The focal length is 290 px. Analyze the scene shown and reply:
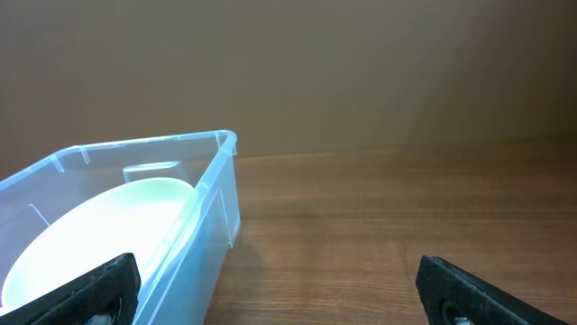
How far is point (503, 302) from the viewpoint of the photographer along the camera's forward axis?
0.207 ft

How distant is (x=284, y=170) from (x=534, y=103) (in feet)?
1.567

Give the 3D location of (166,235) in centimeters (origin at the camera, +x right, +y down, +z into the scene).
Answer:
(-8.4, 5.2, 20.6)

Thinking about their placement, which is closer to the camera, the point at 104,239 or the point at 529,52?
the point at 104,239

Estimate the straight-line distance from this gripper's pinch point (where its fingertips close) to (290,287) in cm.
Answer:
24.1

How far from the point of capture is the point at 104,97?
0.634 meters

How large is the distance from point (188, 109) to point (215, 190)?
379 millimetres

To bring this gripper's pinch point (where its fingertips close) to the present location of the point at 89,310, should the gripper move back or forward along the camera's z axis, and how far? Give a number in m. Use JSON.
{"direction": "back", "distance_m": 0.024}

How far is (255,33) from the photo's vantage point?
0.539 m

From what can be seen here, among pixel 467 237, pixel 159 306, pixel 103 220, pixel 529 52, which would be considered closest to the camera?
pixel 159 306

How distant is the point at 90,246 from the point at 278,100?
396 mm

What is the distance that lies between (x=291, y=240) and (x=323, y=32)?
0.370 meters

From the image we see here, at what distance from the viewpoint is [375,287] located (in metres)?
0.300

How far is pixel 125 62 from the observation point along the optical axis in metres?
0.593

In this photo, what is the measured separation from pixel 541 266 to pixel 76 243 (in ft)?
1.685

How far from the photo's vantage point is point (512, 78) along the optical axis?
0.521 metres

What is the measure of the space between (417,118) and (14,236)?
64.2 cm

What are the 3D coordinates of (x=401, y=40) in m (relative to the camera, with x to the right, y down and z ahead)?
(0.205, -0.215, 0.515)

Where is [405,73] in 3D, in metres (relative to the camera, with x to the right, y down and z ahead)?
(0.221, -0.163, 0.539)

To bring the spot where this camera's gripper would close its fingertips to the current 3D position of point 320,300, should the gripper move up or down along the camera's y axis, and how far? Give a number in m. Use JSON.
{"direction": "down", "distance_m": 0.105}

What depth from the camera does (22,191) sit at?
0.355 meters

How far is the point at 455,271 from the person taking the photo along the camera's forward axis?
7.9 centimetres

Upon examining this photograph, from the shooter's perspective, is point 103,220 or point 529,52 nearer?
point 103,220

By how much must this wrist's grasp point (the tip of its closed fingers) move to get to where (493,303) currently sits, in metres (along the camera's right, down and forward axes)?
(0.046, -0.004, -0.031)

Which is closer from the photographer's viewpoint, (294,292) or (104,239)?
(294,292)

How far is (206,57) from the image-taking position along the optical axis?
56.9cm

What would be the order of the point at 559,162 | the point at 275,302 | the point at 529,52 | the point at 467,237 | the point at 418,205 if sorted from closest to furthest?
the point at 275,302 < the point at 467,237 < the point at 418,205 < the point at 559,162 < the point at 529,52
